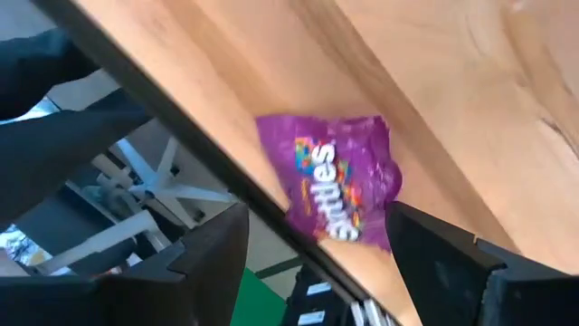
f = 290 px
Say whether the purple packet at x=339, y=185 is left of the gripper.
No.
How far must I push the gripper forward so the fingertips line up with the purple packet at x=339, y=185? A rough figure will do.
3 cm.
